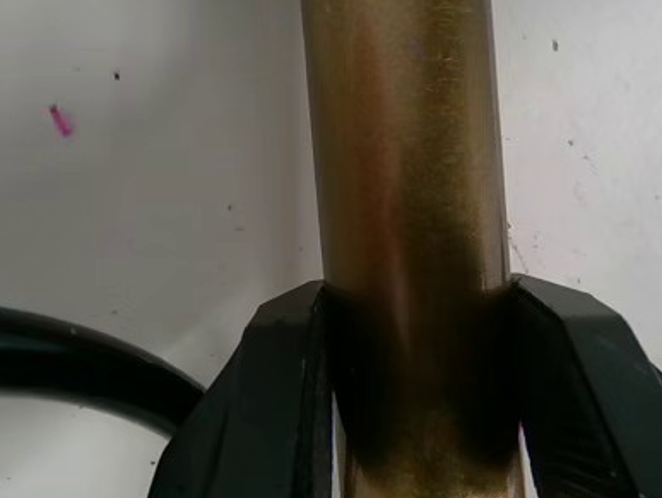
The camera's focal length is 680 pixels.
Is the spot at (336, 415) further away from the camera than the spot at (637, 7)? Answer yes or no.
no
Depth reading at the spot at (31, 242)? Don't use digits.
four inches
Which one's further back, the spot at (70, 213) or the spot at (654, 206)?
the spot at (654, 206)
